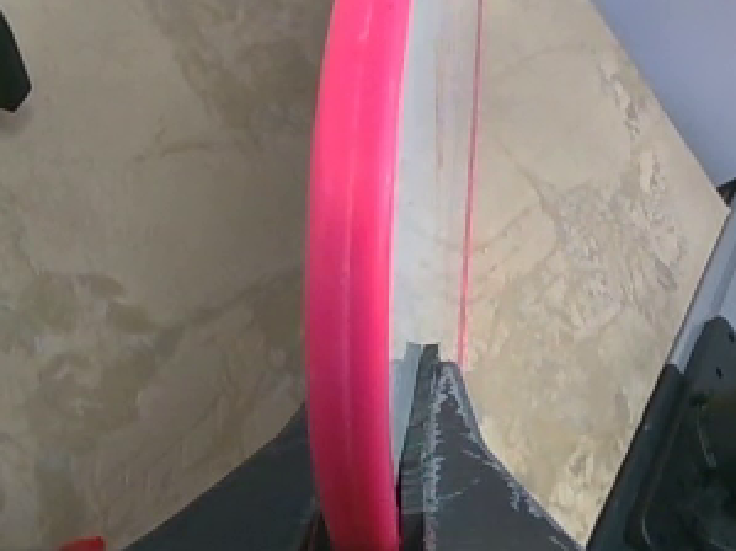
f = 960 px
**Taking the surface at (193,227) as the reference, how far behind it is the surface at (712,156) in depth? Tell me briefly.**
About 39.1 cm.

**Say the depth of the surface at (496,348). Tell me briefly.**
Around 42.7 cm.

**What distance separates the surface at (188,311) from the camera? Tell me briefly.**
Approximately 32.1 cm.

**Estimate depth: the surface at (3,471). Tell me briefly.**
I'd say 26.1 cm.

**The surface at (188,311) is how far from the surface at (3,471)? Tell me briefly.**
That's roughly 8.1 cm.

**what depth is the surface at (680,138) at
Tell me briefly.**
68.2 cm.

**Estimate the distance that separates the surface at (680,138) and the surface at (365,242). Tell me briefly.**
Close to 65.9 cm.

